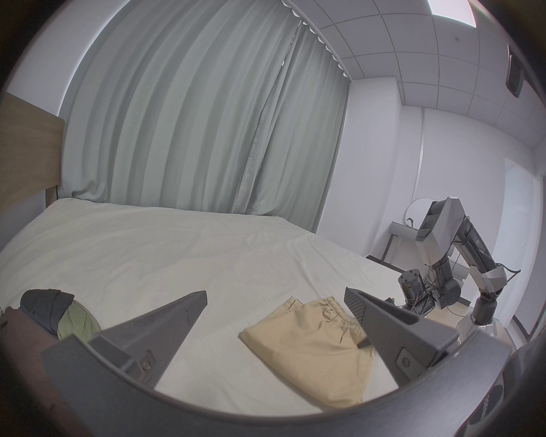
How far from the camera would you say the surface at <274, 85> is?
The surface at <274, 85> sits about 42.6 in away.
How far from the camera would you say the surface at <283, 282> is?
The surface at <283, 282> sits about 19.2 in away.
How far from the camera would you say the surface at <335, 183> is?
The surface at <335, 183> sits about 81.3 in away.
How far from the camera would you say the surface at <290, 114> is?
The surface at <290, 114> sits about 51.1 in away.
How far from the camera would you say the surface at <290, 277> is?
The surface at <290, 277> sits about 20.9 in away.
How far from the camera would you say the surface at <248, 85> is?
The surface at <248, 85> sits about 37.9 in away.
